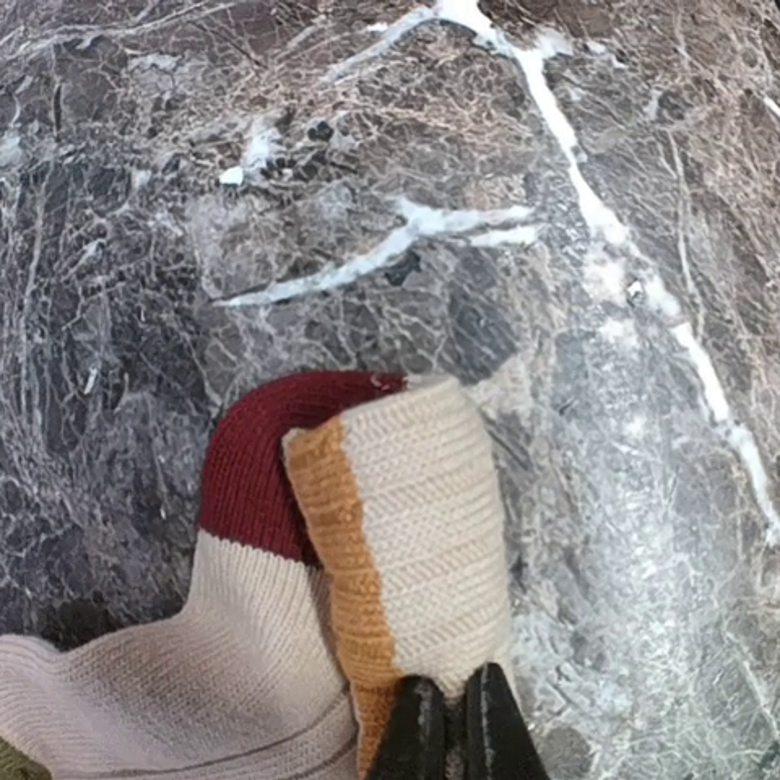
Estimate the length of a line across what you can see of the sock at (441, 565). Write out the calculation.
Real size ≈ 2.9 cm
Edge pixels: (330, 593), (502, 551)
Apparent size = √((502 − 330)² + (593 − 551)²) = 177 px
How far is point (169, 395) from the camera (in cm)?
11.0
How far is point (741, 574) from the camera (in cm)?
11.3
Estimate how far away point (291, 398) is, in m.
0.105
